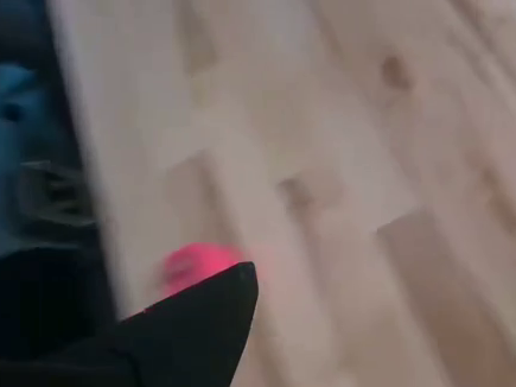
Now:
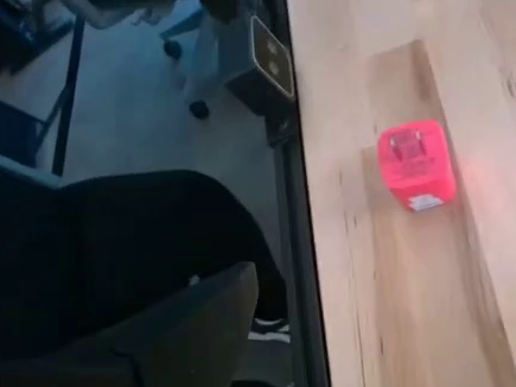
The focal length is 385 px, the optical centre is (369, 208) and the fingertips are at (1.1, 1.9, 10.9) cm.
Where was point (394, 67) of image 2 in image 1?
[186, 181]
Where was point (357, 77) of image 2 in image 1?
[157, 193]
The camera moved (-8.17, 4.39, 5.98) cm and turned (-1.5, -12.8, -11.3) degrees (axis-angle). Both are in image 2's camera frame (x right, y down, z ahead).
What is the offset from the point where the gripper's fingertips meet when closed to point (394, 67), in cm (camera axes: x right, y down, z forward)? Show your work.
Match in image 1: (186, 181)
Lens distortion: small
Without the rotation = (186, 181) rotated by (1.5, 12.8, 11.3) degrees = (291, 148)
Parallax in x = 291 - 394 = -103 px
Pixels from centre = 291 - 369 = -78 px
Depth = (focal length × move right - pixels from centre × move ahead) / parallax = (385 × (-8.17) - (-78) × 5.98) / (-103) = (-3145.45 - (-466.44)) / (-103) = -2679.01 / (-103) = 26.0 cm
Right of the camera = (x - centre x) × depth / focal length = (394 - 369) × 26.0 / 385 = 1.7 cm
Down from the camera = (y - centre y) × depth / focal length = (67 - 208) × 26.0 / 385 = -9.5 cm
From the fingertips = (right, down, depth) - fingertips = (1.7, -9.5, 26.0) - (1.1, 1.9, 10.9) = (0.6, -11.4, 15.1) cm
Between the fingers? no
